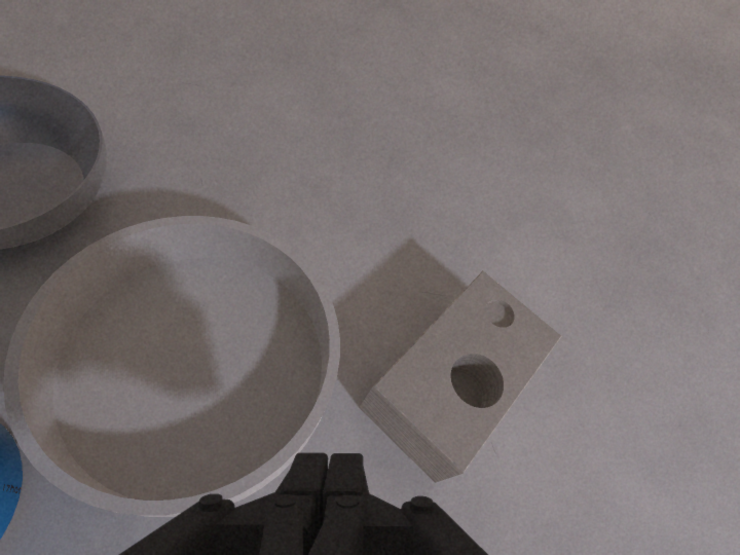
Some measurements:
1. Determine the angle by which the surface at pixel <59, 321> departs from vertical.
1 deg
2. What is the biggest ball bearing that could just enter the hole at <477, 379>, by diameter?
2.2cm
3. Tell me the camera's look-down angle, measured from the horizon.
59 deg
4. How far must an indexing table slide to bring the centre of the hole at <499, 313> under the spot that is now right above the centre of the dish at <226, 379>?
13.0cm
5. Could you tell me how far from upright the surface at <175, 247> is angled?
2 deg
